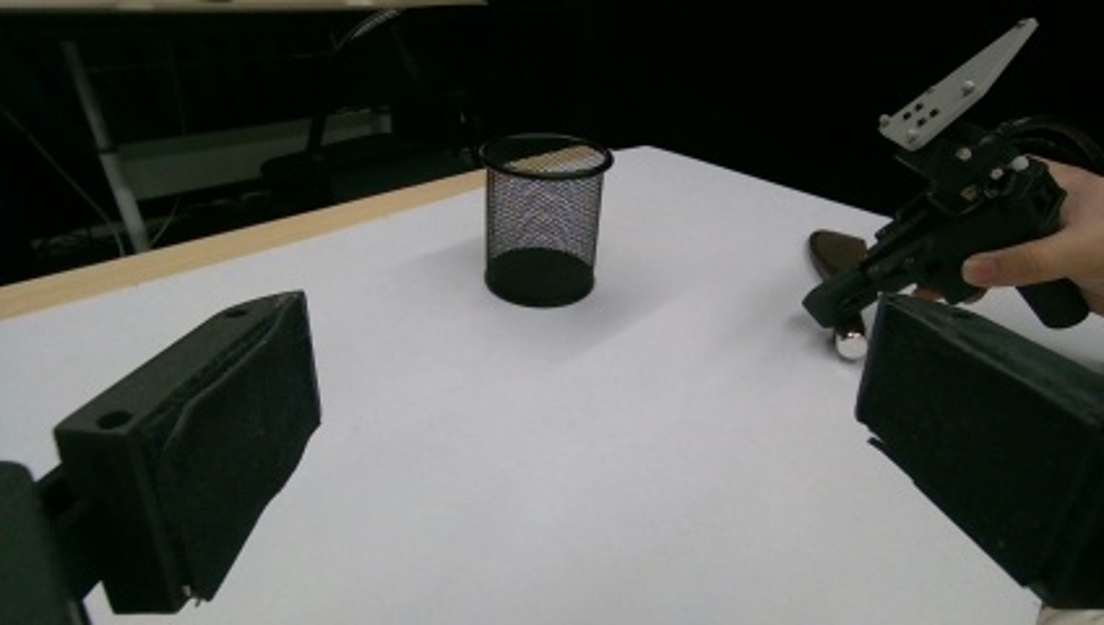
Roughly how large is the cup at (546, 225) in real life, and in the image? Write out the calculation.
True span ≈ 12.6 cm
Edges: (546, 134), (546, 305)
Span in the image = 305 − 134 = 171 px
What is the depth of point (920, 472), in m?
0.08
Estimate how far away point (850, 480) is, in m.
0.28
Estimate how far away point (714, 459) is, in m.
0.29
